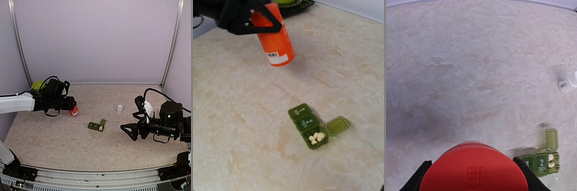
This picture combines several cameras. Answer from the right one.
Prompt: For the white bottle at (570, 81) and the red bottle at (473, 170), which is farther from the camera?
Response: The white bottle

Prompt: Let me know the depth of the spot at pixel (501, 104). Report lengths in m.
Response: 0.277 meters

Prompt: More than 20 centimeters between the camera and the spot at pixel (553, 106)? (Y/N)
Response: Y

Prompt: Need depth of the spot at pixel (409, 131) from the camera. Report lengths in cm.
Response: 22.0 centimeters

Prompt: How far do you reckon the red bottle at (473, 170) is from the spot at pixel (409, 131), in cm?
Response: 19.9 centimeters

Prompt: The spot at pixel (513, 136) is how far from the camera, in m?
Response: 0.260 meters

